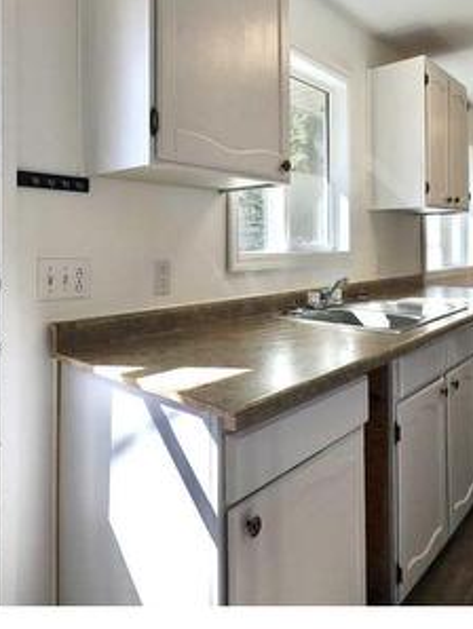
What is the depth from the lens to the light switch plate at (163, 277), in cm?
157.3
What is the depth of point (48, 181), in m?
1.294
